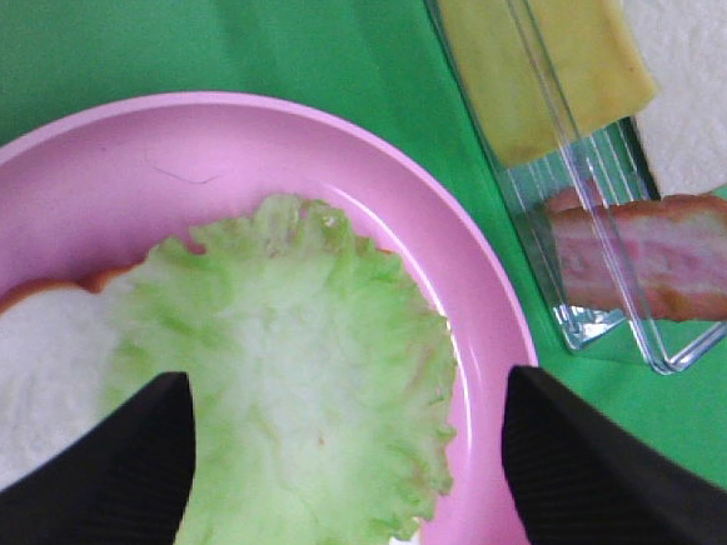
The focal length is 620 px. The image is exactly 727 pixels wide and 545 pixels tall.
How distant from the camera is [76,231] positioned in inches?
6.83

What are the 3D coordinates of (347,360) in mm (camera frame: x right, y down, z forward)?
(-5, 27, 193)

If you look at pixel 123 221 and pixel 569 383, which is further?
pixel 569 383

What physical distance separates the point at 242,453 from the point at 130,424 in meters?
0.083

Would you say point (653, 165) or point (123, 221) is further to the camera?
point (653, 165)

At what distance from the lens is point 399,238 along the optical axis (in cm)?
22.1

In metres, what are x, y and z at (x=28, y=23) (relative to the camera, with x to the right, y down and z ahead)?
(-0.102, -0.076, 0.184)

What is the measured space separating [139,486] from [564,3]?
0.193 metres

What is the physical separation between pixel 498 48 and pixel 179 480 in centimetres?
19.7

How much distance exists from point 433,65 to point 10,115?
0.160 metres

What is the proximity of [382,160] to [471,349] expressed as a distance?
0.078 m

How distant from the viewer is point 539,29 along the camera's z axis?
0.219 metres

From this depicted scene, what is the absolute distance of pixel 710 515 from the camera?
0.072 m

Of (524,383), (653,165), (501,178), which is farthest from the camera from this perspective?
(653,165)

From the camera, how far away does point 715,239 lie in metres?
0.194

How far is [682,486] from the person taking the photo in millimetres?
79

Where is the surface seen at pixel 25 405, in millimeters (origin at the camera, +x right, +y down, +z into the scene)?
(-84, 33, 153)

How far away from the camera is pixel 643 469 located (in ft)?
0.273

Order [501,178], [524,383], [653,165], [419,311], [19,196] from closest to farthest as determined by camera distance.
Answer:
[524,383], [19,196], [419,311], [501,178], [653,165]

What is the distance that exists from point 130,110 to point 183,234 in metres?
0.037

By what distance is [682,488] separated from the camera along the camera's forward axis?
0.259 feet

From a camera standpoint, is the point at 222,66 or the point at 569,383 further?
the point at 569,383

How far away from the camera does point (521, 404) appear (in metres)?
0.112
